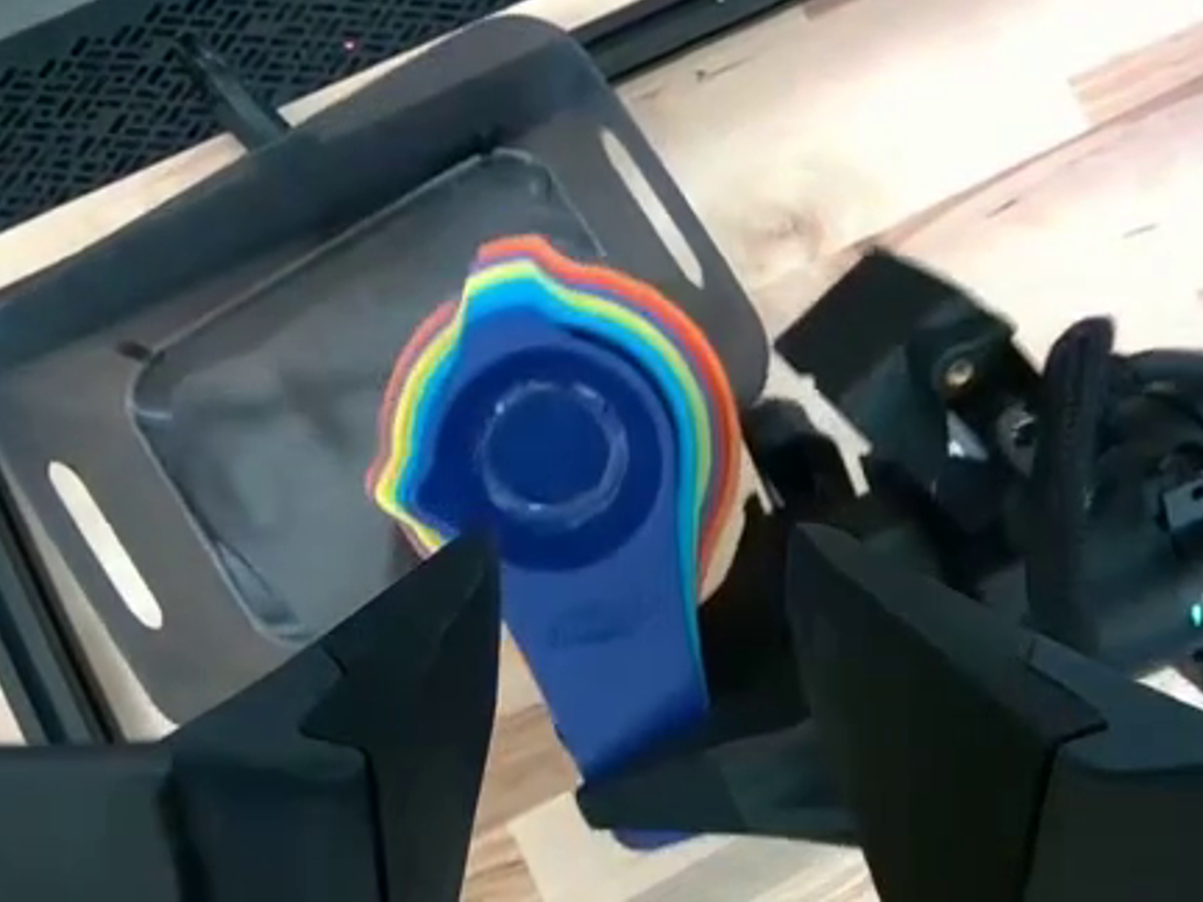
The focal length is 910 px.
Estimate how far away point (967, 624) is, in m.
0.077
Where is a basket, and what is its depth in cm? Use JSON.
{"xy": [221, 430], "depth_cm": 32.3}
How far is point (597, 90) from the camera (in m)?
0.336
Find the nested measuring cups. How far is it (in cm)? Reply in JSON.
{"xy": [566, 444], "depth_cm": 19.0}
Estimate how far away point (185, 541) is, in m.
0.319
